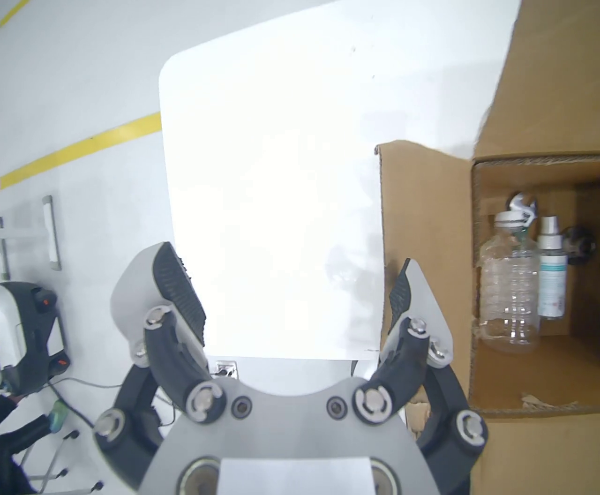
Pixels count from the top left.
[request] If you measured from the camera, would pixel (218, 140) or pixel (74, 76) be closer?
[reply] pixel (218, 140)
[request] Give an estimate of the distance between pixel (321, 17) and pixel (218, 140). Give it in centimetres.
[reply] 25.3 cm
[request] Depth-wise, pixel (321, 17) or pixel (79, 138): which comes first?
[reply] pixel (321, 17)
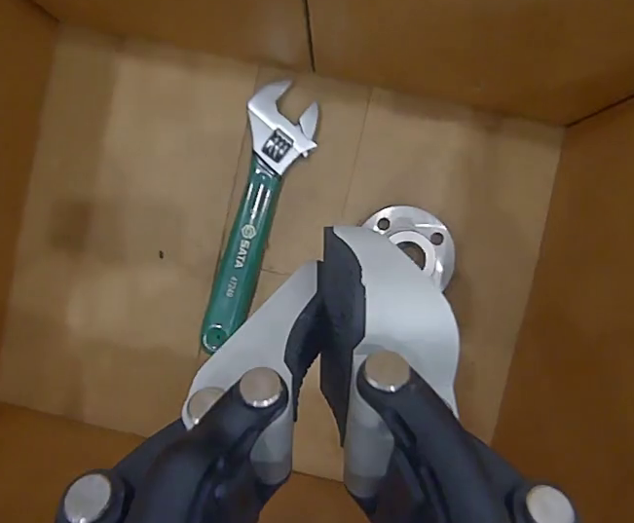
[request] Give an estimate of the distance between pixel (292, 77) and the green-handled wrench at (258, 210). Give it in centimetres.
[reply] 8.0 cm
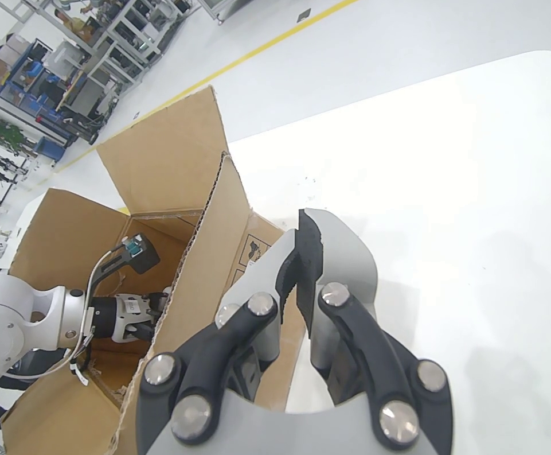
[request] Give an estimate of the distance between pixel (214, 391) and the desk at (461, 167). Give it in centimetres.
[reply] 40.5 cm
